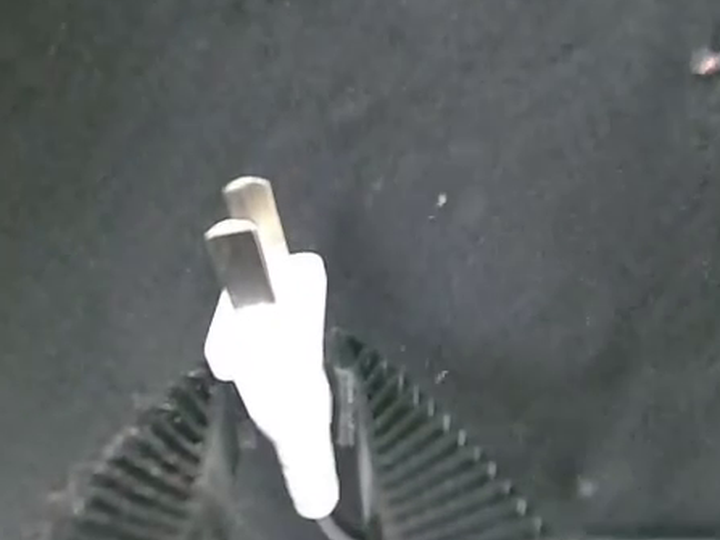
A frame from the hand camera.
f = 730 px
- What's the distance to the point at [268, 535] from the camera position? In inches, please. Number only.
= 5.7
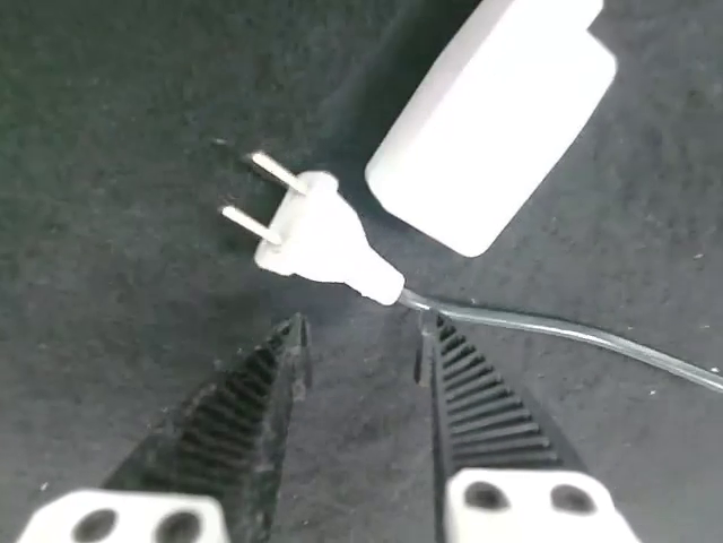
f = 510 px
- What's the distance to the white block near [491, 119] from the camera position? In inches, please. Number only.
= 4.2
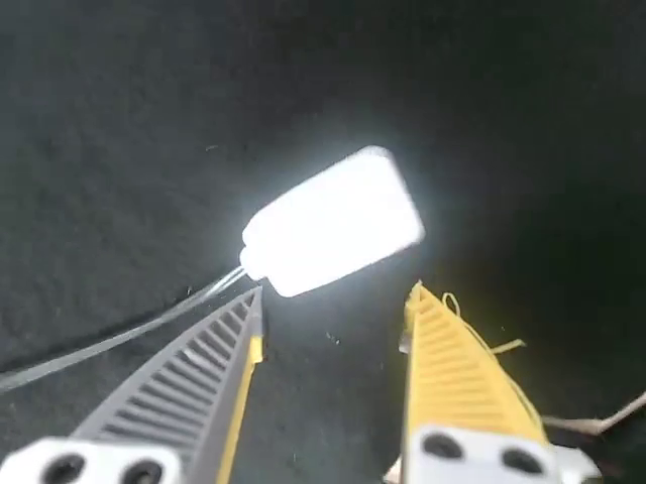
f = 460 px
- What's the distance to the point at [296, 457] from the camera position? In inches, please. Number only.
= 7.5
